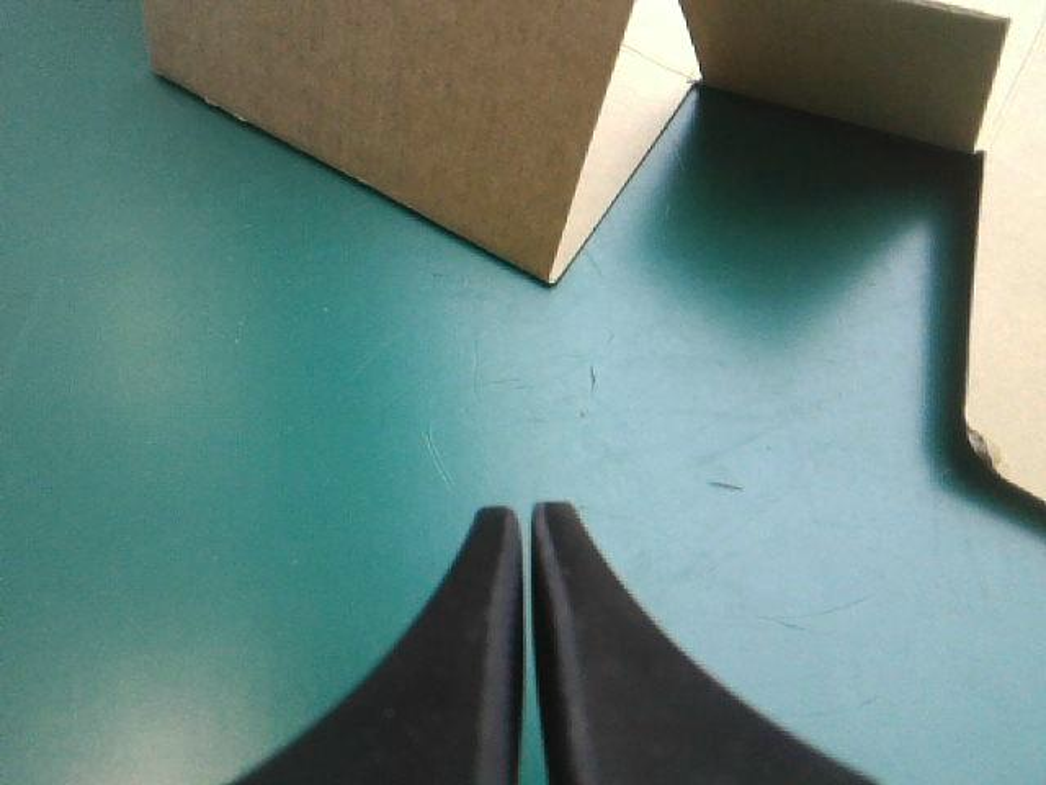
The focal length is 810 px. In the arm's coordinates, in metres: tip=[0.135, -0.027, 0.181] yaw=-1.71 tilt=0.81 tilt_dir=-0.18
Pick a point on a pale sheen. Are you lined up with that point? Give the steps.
Pale sheen: pixel (144, 756)
Where the gripper would land if it went straight down: (508, 644)
Offset right in the image ≈ -0.095 m
Offset up in the image ≈ -0.024 m
Image right, in the arm's axes = (cos(yaw), sin(yaw)) = (cos(-1.71), sin(-1.71)) = (-0.139, -0.990)
Image up, in the arm's axes = (-sin(yaw), cos(yaw)) = (0.990, -0.139)
Move = offset right × image right + offset up × image up = -0.095 × (-0.139, -0.990) + (-0.024) × (0.990, -0.139) = (-0.011, 0.097) m
New position = tip + move = (0.135, -0.027) + (-0.011, 0.097) = (0.124, 0.070) m
Length of the move = √((-0.011)² + 0.097²) = 0.098 m
Lined up (within 0.02 m)? 0.098 ≥ 0.02, so no
